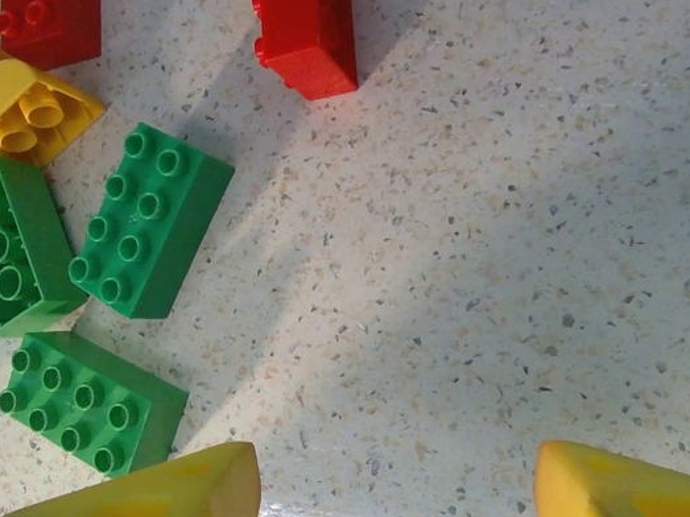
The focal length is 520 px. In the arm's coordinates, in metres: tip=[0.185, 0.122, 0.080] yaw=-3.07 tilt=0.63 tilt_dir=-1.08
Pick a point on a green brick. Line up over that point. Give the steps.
Green brick: at (165, 191)
Spot straight below the gripper: (461, 411)
Gap right in the picture ≈ -0.096 m
Gap up in the picture ≈ 0.073 m
Picture right, in the arm's axes = (cos(yaw), sin(yaw)) = (cos(-3.07), sin(-3.07)) = (-0.997, -0.072)
Picture up, in the arm's axes = (-sin(yaw), cos(yaw)) = (0.072, -0.997)
Move = gap right × picture right + gap up × picture up = -0.096 × (-0.997, -0.072) + 0.073 × (0.072, -0.997) = (0.101, -0.066) m
New position = tip + move = (0.185, 0.122) + (0.101, -0.066) = (0.286, 0.056) m
Length of the move = √(0.101² + (-0.066)²) = 0.121 m
Lined up to begin with (within 0.02 m)? 0.121 ≥ 0.02, so no
